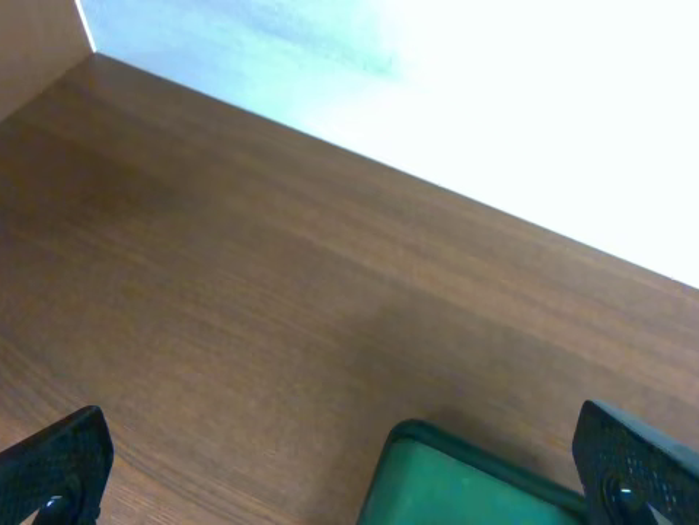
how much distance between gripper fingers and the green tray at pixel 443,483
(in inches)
Roughly 13.4 in.

